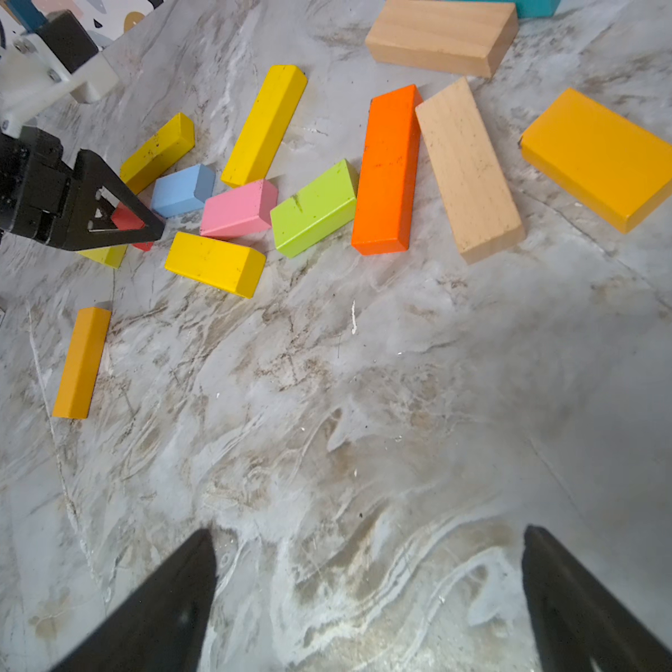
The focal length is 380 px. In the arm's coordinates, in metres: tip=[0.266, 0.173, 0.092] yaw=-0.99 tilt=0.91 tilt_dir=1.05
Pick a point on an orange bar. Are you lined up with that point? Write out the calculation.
Orange bar: pixel (387, 168)
Where the gripper would land if lowered vertically: (465, 516)
Gap right in the image ≈ -0.026 m
Gap up in the image ≈ 0.162 m
Image right, in the arm's axes = (cos(yaw), sin(yaw)) = (cos(-0.99), sin(-0.99)) = (0.549, -0.836)
Image up, in the arm's axes = (-sin(yaw), cos(yaw)) = (0.836, 0.549)
Move = gap right · image right + gap up · image up = -0.026 · (0.549, -0.836) + 0.162 · (0.836, 0.549) = (0.121, 0.111) m
New position = tip + move = (0.266, 0.173) + (0.121, 0.111) = (0.387, 0.284) m
Length of the move = √(0.121² + 0.111²) = 0.164 m
Lined up (within 0.02 m)? 0.164 ≥ 0.02, so no
